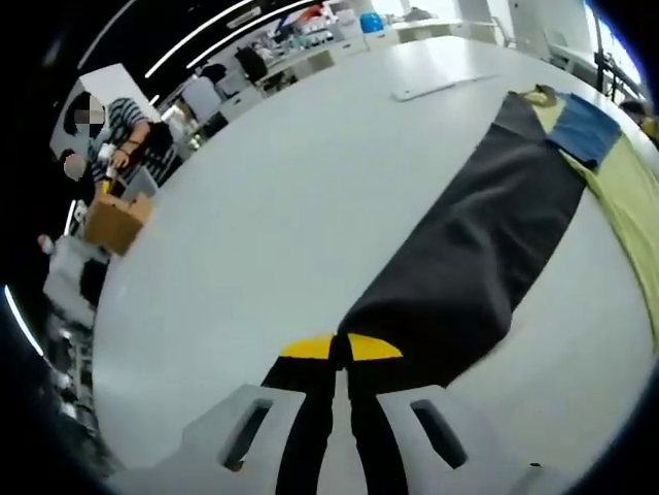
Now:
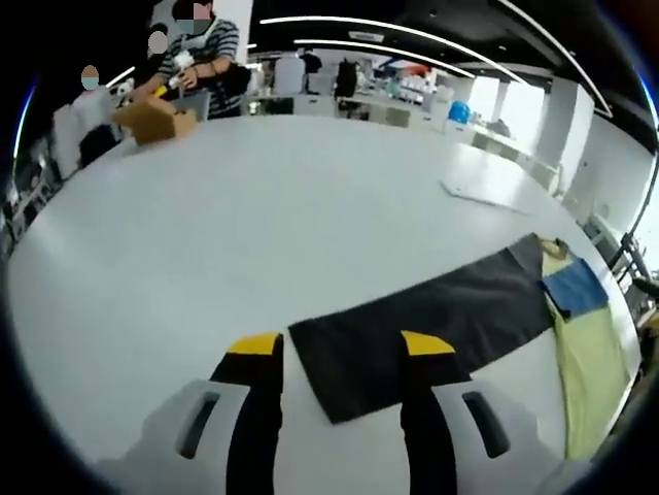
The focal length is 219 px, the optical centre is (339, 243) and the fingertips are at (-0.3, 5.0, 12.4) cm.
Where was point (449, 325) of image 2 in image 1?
[481, 246]
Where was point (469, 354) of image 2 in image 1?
[515, 274]
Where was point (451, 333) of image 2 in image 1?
[487, 256]
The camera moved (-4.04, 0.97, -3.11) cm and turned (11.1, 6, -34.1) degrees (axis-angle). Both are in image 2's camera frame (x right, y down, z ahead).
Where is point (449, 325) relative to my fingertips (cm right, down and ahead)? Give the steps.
In image 1: (481, 246)
Lens distortion: large, but it has little effect on this depth
Without the rotation = (481, 246) rotated by (-11.1, -6, 34.1) degrees = (421, 359)
Disparity in y = 359 - 325 = 34 px
Pixels from centre = 359 - 243 = 116 px
Depth = (focal length * move down - pixels from centre * move ahead) / disparity = (219 * 0.97 - 116 * (-3.11)) / 34 = (212.43 - (-360.76)) / 34 = 573.19 / 34 = 16.9 cm
Right of the camera ≈ 9.9 cm
Down from the camera ≈ 7.3 cm
Offset = (right, down, depth) - fingertips = (9.9, 7.3, 16.9) - (-0.3, 5.0, 12.4) = (10.2, 2.3, 4.5) cm
Between the fingers? no
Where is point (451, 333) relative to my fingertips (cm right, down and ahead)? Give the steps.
In image 1: (487, 256)
Lens distortion: too large to triangulate
Estimated depth ≈ 17.1 cm
Right of the camera ≈ 10.4 cm
Down from the camera ≈ 8.3 cm
Offset = (right, down, depth) - fingertips = (10.4, 8.3, 17.1) - (-0.3, 5.0, 12.4) = (10.7, 3.3, 4.7) cm
Between the fingers? no
